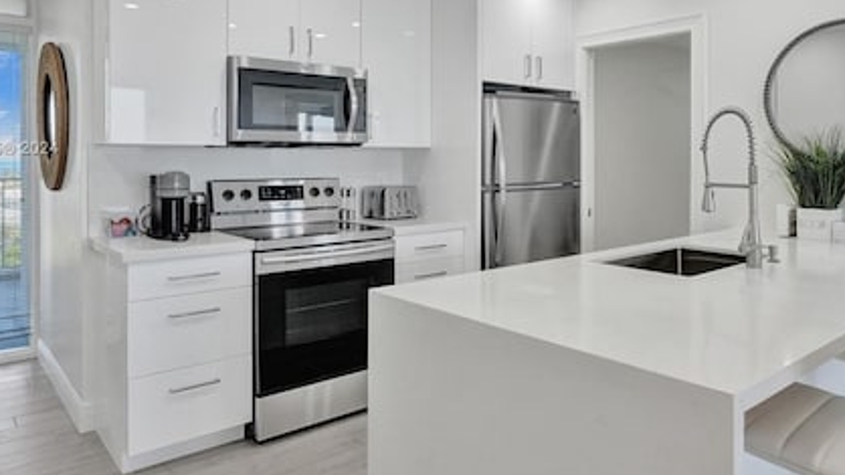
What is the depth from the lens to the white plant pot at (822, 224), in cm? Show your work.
Edges: (795, 218), (842, 218)
Physical size across the line of sight ~ 21.0 cm
Size in the image = 842 - 795 = 47 px
Focal length ~ 650 px
Depth = focal length * physical size / size in the image = 650 * 21.0 / 47 = 290.4 cm
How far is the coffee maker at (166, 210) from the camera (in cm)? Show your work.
Edges: (170, 170), (168, 239)
Physical size across the line of sight ~ 31.8 cm
Size in the image = sqrt((170 - 168)**2 + (239 - 170)**2) = 69 px
Depth = focal length * physical size / size in the image = 650 * 31.8 / 69 = 299.6 cm
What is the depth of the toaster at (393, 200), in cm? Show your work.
Edges: (360, 203), (419, 203)
Physical size across the line of sight ~ 35.7 cm
Size in the image = 419 - 360 = 59 px
Depth = focal length * physical size / size in the image = 650 * 35.7 / 59 = 393.3 cm
